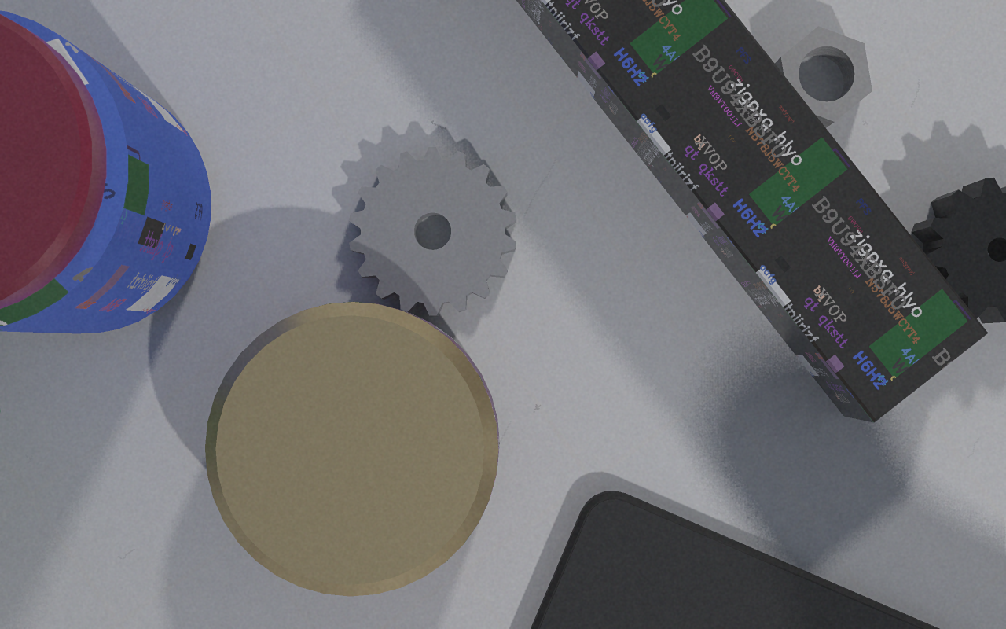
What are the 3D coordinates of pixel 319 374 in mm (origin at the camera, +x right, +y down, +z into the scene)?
(-53, 17, 388)

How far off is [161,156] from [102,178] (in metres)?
0.04

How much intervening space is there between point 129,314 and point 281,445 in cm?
6.0

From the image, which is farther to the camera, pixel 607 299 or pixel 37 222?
pixel 607 299

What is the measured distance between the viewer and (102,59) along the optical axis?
42.6 cm

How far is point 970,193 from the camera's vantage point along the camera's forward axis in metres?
0.41

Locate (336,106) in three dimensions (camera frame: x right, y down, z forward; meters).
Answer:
(-0.052, -0.065, 0.425)

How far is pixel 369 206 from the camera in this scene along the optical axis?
415 millimetres

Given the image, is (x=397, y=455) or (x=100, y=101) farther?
(x=397, y=455)

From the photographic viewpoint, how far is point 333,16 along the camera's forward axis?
42.6cm

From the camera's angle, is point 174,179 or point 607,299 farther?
point 607,299

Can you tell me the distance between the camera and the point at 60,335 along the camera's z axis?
0.42 metres

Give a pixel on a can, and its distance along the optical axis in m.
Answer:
(352, 448), 0.387 m

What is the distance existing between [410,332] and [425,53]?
9.5 centimetres

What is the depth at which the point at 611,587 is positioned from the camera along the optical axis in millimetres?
412

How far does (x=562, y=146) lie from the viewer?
16.69 inches

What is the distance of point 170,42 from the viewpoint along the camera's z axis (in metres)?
0.43

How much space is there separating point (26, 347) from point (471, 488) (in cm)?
15.0
